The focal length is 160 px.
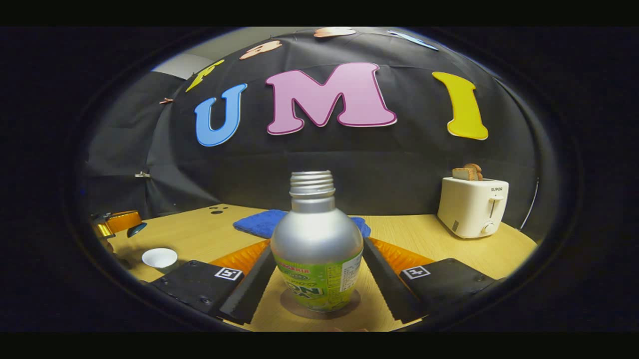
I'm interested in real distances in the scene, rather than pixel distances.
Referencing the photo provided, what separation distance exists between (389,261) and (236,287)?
9.9cm

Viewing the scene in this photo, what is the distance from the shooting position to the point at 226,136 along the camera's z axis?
1.903 ft

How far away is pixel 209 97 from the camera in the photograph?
505 millimetres

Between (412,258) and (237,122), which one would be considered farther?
(237,122)

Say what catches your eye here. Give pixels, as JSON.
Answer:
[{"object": "teacup", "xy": [159, 258]}, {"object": "bottle", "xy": [316, 249]}]

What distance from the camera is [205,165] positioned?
598 millimetres

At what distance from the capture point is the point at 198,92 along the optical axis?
47.4cm

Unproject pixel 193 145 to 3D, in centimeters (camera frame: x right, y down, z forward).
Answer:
(-55.2, -25.4, 55.7)

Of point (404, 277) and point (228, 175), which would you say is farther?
point (228, 175)

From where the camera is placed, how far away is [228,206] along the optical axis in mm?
662

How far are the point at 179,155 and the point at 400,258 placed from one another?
0.87 metres

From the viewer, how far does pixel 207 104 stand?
51.4 cm

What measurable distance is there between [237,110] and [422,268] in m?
0.77

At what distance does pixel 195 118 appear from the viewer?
1.727ft

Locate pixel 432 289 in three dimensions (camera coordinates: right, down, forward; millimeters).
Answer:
(57, 53, 51)

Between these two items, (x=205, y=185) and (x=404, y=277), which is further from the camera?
(x=205, y=185)

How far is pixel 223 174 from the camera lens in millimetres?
630

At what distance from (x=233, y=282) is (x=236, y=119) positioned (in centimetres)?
71.7
